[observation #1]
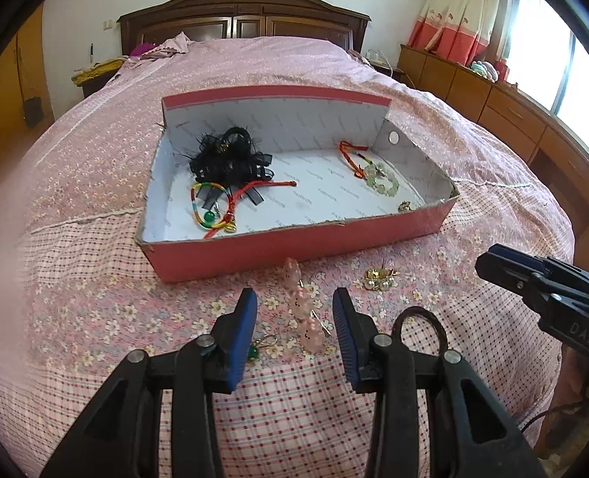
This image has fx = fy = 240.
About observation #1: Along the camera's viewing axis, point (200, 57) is 887mm out.
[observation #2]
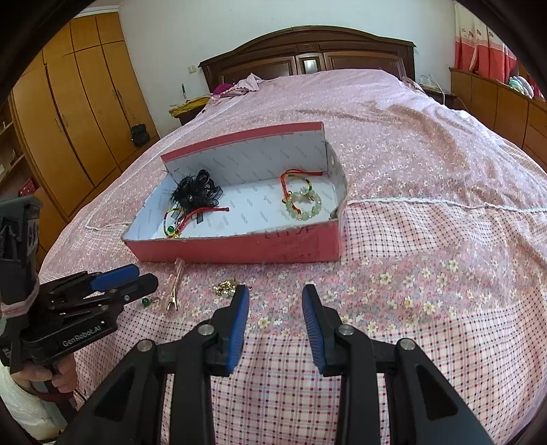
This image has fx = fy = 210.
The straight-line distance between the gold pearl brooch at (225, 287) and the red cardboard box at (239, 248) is 43mm.
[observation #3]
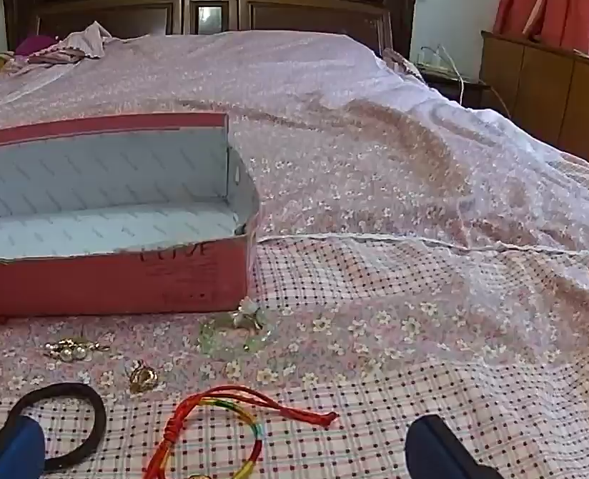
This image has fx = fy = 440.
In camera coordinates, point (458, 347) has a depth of 239mm.
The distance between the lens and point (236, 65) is 1291mm.
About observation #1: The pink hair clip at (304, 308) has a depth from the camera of 152mm.
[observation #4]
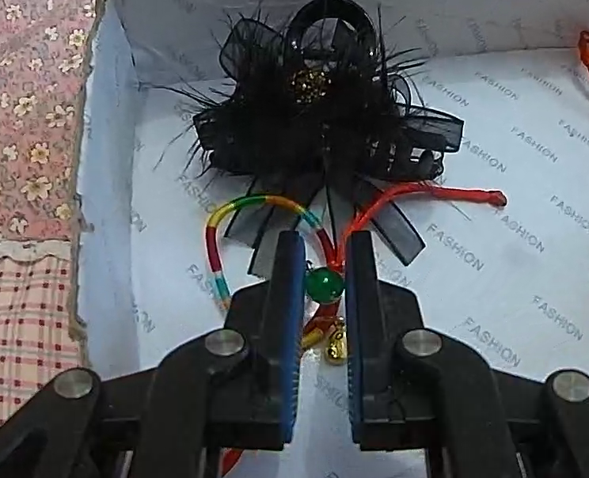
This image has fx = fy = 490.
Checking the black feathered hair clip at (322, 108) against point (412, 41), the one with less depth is the black feathered hair clip at (322, 108).
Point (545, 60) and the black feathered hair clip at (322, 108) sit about 141mm from each other.
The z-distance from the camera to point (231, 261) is 151mm.
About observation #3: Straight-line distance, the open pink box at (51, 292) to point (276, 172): 295mm.
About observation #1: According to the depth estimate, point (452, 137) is 387mm from the camera.
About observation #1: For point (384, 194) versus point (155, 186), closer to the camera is point (155, 186).
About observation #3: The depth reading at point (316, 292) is 287mm.
